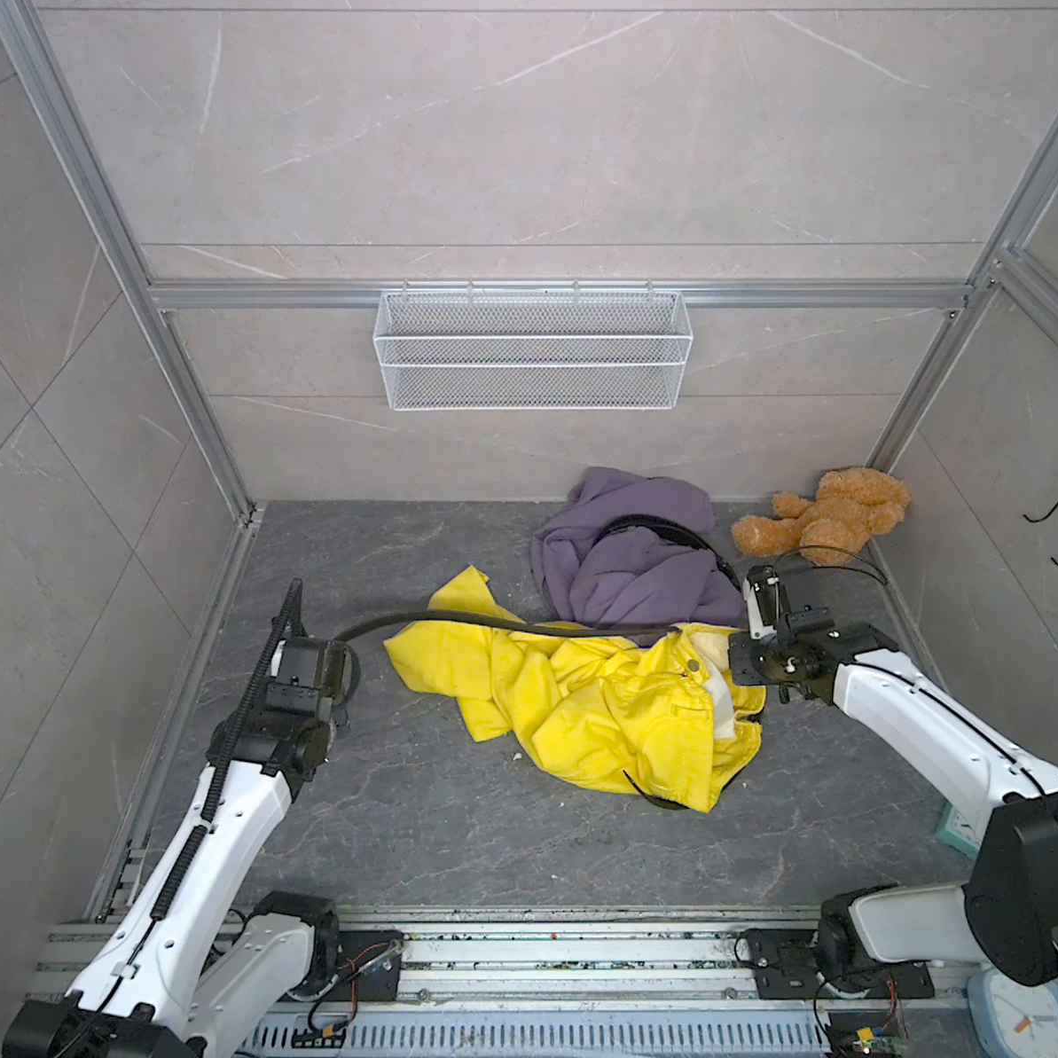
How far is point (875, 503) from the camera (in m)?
1.11
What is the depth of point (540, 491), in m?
1.26
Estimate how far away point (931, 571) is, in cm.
109.1
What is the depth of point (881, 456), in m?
1.16
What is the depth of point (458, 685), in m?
0.94
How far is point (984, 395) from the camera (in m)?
0.96
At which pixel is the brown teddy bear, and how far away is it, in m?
(850, 508), 1.109 m
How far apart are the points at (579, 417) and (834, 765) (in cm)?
67.3
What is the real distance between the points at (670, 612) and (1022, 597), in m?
0.47
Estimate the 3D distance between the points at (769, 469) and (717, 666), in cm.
51.3
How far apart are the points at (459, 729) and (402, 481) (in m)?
0.52
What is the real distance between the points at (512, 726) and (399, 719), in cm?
17.6
